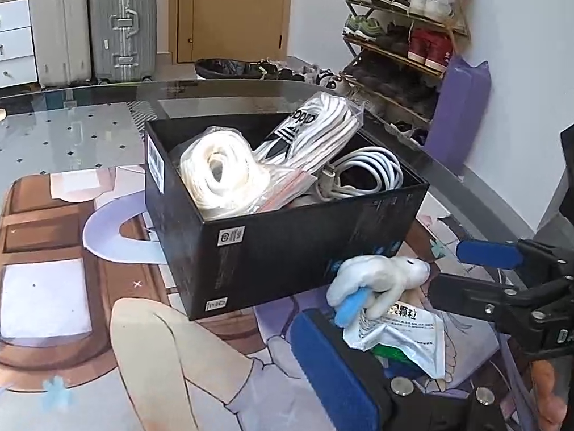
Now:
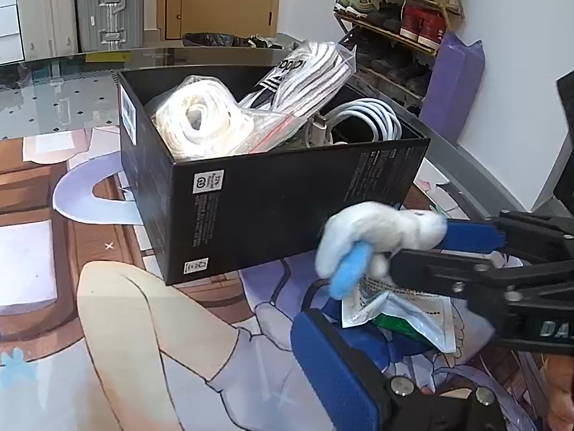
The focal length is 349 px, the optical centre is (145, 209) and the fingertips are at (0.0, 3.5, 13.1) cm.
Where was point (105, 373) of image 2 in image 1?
[137, 397]
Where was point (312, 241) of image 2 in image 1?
[318, 280]
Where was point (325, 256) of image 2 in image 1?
[331, 296]
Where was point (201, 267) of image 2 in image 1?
[220, 305]
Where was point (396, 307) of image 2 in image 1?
[391, 338]
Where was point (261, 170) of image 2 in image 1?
[276, 224]
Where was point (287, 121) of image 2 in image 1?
[300, 177]
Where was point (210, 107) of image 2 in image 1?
[230, 159]
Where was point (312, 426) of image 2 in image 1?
out of view
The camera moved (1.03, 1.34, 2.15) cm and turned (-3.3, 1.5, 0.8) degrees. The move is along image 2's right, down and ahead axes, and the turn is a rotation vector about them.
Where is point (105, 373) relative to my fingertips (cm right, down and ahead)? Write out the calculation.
Match in image 1: (137, 397)
Lens distortion: too large to triangulate
Depth ≈ 14.0 cm
Right of the camera ≈ -1.7 cm
Down from the camera ≈ 7.2 cm
Offset = (right, down, depth) - fingertips = (-1.7, 7.2, 14.0) - (0.0, 3.5, 13.1) = (-1.7, 3.7, 0.9) cm
If I closed now, would that point be between the fingertips? no
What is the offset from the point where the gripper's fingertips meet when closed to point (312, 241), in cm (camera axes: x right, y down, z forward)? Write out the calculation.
Match in image 1: (318, 280)
Lens distortion: too large to triangulate
Depth ≈ 18.6 cm
Right of the camera ≈ 9.7 cm
Down from the camera ≈ 1.9 cm
Offset = (right, down, depth) - fingertips = (9.7, 1.9, 18.6) - (0.0, 3.5, 13.1) = (9.7, -1.6, 5.5) cm
If I closed now, would that point be between the fingertips? no
